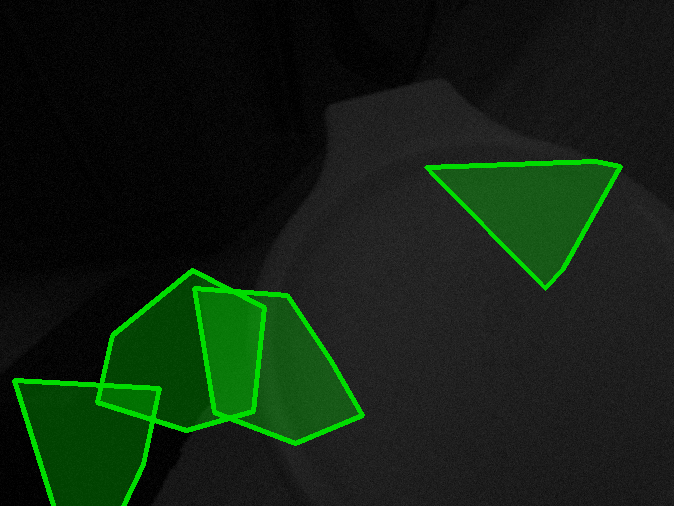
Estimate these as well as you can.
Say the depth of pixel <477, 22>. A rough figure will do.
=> About 0.37 meters.
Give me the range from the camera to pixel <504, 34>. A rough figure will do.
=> About 0.36 meters.
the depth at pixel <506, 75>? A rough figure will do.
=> About 0.34 meters.
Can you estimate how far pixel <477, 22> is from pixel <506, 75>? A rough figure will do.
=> About 0.05 meters.
